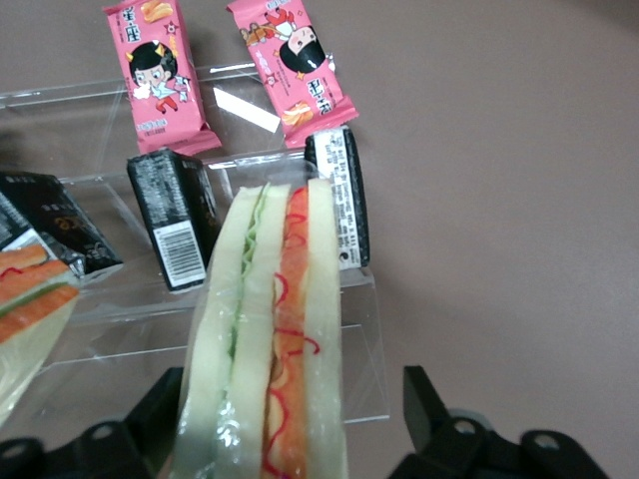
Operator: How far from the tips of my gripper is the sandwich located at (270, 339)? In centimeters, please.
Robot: 3cm
